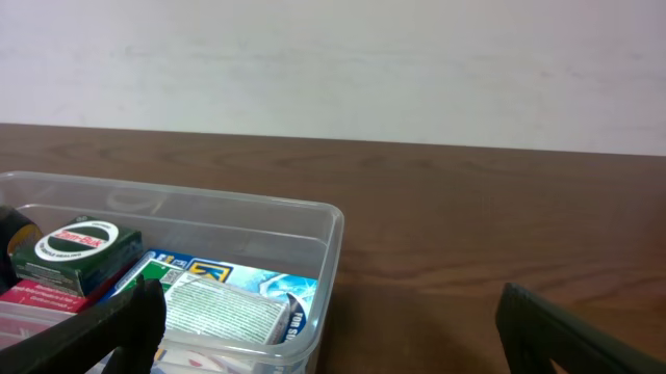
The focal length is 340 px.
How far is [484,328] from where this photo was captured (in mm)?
283

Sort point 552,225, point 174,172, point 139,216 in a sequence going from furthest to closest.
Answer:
point 174,172 > point 552,225 > point 139,216

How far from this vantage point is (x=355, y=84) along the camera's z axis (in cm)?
56.8

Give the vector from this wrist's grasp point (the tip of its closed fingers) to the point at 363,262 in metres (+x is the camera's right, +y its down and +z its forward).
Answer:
(0.035, 0.045, 0.255)

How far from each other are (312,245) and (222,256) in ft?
0.32

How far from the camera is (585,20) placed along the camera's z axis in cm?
48.8

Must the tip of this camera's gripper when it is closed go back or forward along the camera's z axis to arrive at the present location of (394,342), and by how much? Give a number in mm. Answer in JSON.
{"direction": "forward", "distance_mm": 177}

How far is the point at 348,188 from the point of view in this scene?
47.7 cm

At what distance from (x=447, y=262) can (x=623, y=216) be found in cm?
26.5

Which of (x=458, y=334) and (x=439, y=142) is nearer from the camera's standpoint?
(x=458, y=334)

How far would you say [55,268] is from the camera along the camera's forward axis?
243mm

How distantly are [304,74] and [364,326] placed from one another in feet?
1.40

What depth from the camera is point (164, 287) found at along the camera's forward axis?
24.5cm

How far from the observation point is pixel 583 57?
1.677ft

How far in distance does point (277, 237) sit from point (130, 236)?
12.8cm

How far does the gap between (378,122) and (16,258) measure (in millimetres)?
499

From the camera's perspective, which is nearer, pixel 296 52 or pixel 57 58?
pixel 296 52

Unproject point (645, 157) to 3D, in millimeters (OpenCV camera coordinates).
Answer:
(540, -48, 572)

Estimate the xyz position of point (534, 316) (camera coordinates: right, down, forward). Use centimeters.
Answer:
(4.8, 3.1, 7.9)

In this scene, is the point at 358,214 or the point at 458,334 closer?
the point at 458,334

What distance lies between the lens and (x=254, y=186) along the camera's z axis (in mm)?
483

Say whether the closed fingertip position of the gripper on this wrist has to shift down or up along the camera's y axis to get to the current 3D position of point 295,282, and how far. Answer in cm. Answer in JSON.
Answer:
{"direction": "down", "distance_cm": 4.6}

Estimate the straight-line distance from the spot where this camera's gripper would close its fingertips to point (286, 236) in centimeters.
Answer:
18.9

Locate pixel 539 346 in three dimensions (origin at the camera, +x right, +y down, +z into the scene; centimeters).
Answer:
(4.9, 3.8, 7.8)

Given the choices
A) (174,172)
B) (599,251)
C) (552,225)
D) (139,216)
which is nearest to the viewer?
(139,216)

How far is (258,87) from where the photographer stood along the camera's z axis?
1.935 feet

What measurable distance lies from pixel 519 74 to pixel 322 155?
13.42 inches
